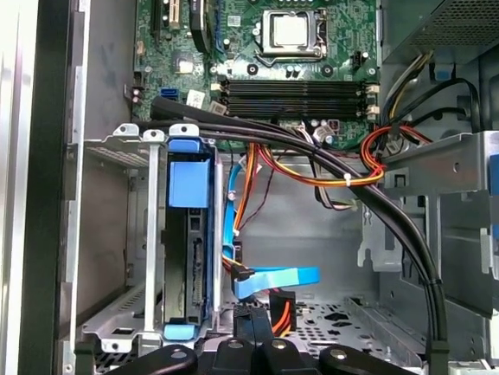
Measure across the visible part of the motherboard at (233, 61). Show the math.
Physical span ≈ 24.7 cm
Endpoints: (135, 61), (377, 61)
Span in pixels = 377 - 135 = 242 px
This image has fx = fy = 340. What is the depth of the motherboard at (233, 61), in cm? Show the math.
Distance = focal length · physical span / span in pixels = 340 · 24.7 / 242 = 34.7 cm
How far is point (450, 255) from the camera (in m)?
0.232
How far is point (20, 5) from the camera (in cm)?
37.5
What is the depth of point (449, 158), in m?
0.224
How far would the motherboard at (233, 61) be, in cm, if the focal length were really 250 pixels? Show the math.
Distance = focal length · physical span / span in pixels = 250 · 24.7 / 242 = 25.5 cm
